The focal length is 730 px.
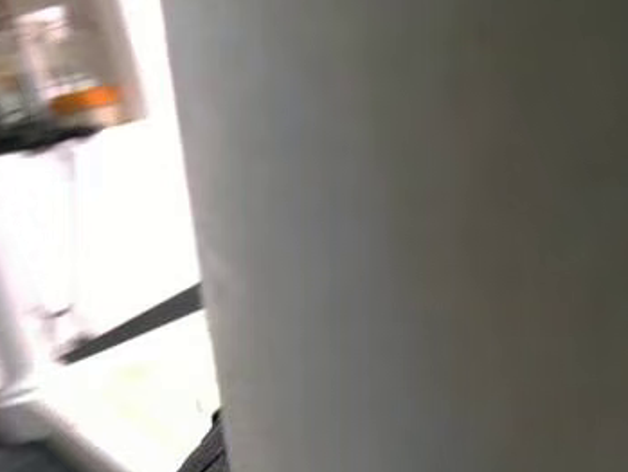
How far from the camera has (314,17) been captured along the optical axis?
0.139 ft

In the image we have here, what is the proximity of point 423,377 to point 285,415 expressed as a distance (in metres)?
0.012

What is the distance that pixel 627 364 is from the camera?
0.043m

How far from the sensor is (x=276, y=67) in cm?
4.5

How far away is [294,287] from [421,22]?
0.064 feet

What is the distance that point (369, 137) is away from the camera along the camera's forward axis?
43 millimetres

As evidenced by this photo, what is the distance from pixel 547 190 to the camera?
1.60 inches

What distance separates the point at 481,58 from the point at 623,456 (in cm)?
2.7

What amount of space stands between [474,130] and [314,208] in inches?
0.45

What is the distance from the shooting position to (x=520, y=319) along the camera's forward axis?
0.142 feet

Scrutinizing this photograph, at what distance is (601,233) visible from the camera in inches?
1.61

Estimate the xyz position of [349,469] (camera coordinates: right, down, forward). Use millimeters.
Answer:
(2, 17, 51)

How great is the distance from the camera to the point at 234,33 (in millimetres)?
46

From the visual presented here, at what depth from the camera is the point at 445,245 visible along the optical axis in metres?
0.043

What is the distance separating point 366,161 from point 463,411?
18 mm

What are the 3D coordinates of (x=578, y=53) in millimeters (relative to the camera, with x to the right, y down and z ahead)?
(14, -10, 38)

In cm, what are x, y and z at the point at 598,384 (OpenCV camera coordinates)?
(1.8, 0.9, 4.4)
